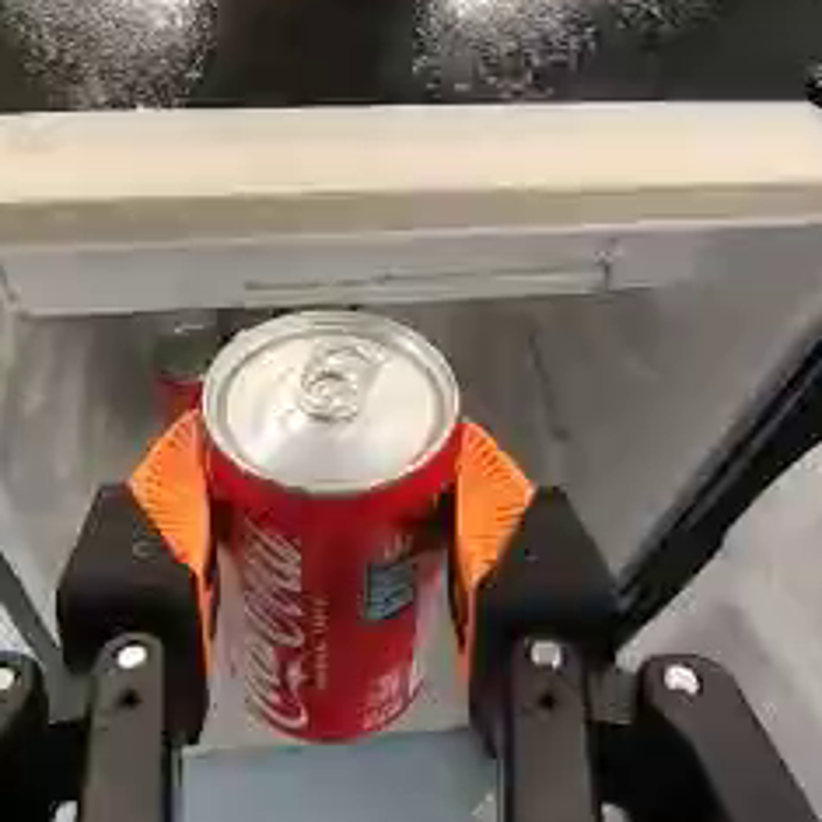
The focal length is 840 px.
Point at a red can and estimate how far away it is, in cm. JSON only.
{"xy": [327, 407], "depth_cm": 17.5}
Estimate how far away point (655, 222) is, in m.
0.328
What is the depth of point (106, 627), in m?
0.132
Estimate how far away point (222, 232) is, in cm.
30.9
